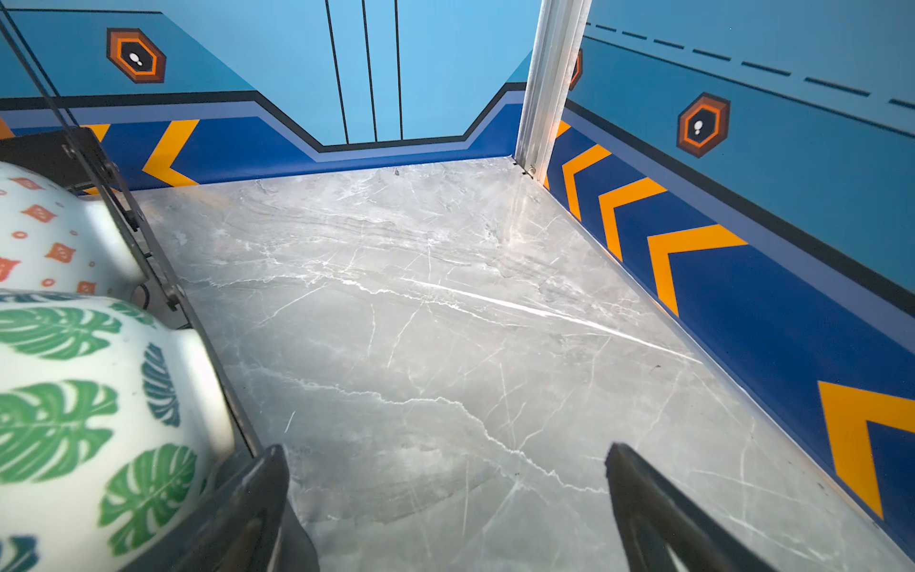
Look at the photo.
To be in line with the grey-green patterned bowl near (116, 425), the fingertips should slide 0.092 m to the left.
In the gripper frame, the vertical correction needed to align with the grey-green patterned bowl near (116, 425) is 0.015 m up.
